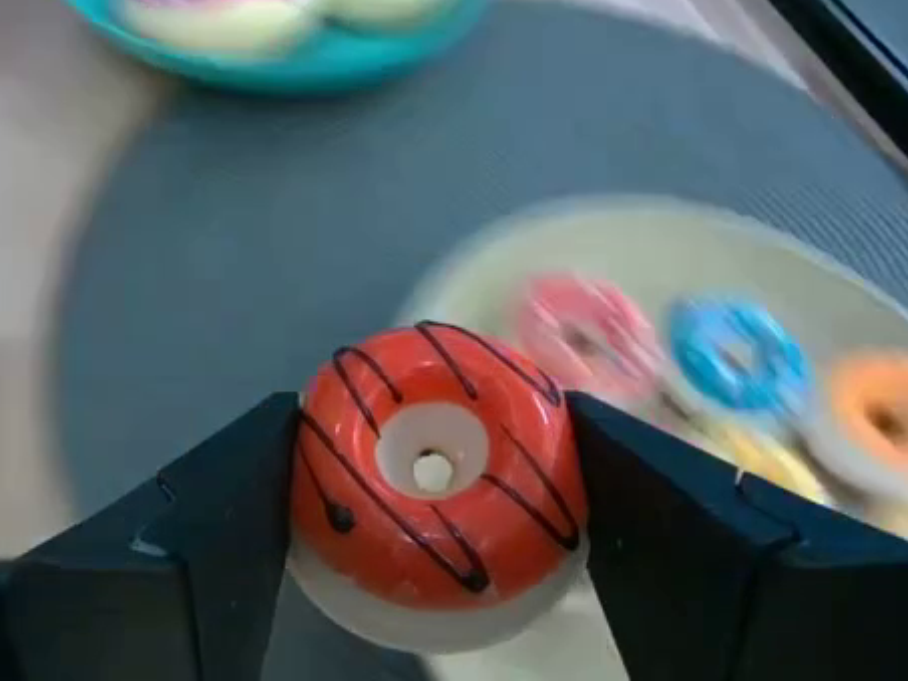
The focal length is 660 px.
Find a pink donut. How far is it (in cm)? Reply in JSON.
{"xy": [585, 330], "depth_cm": 20.8}
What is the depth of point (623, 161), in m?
0.289
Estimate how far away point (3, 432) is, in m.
0.190
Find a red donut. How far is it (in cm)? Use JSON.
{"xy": [428, 392], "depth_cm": 9.8}
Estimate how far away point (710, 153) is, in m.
0.301
